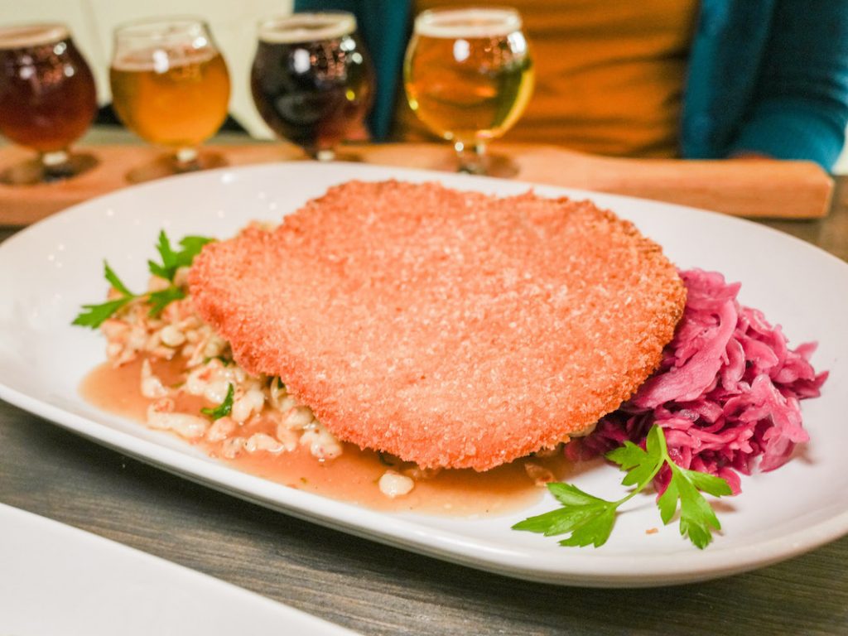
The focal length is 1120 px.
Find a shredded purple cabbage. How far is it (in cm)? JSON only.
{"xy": [718, 389], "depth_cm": 42.0}
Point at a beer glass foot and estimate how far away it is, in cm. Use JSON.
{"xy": [175, 166], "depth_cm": 67.5}
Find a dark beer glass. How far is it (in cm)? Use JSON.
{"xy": [311, 79], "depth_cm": 61.5}
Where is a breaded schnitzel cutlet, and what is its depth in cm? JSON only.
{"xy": [447, 317], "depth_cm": 44.6}
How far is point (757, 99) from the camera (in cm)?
82.4
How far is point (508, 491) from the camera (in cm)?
41.3
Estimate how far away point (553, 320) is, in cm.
43.7
